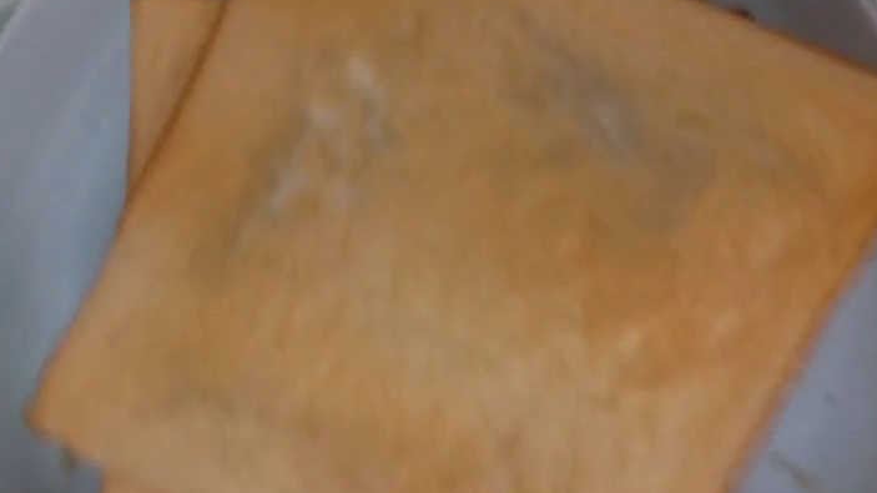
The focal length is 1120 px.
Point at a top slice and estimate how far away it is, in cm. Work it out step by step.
Position in the image: (470, 300)
Edge pixels: (160, 146), (758, 430)
Span in the image = sqrt((758 - 160)**2 + (430 - 146)**2) = 662 px
Real span ~ 11.5 cm
Depth = focal length * real span / span in the image = 1120 * 11.5 / 662 = 19.5 cm
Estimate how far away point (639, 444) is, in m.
0.187
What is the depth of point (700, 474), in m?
0.184
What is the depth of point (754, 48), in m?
0.184
